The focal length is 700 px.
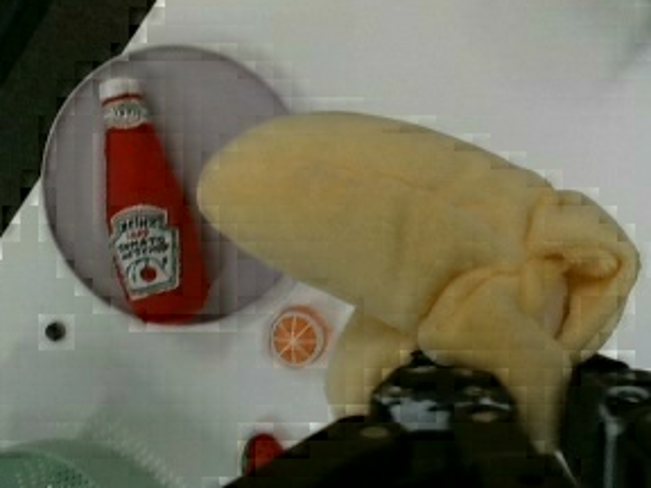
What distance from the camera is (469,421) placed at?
0.11m

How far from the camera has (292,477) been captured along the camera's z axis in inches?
3.79

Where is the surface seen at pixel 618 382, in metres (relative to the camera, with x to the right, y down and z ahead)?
(0.056, 0.026, 0.130)

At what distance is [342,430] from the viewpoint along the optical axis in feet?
0.35

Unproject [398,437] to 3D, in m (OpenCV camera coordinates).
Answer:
(0.011, 0.030, 0.109)

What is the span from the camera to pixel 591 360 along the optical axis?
0.484 ft

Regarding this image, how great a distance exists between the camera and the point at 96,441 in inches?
24.01

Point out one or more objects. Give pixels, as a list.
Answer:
- pale yellow banana (408, 236)

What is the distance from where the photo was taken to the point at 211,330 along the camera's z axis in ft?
1.97

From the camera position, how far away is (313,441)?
10.6 centimetres

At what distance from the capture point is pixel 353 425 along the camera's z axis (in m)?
0.11
